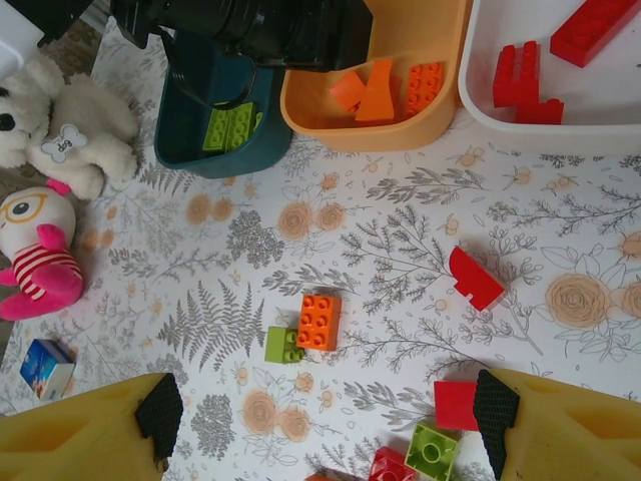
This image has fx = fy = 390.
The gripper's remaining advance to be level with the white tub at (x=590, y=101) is 25 centimeters.
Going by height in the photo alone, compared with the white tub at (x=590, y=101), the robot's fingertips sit lower.
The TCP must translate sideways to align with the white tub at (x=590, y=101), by 21 centimeters right.
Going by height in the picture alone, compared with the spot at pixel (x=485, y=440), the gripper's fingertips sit higher.
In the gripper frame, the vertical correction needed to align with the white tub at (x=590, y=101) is 4 centimeters up.
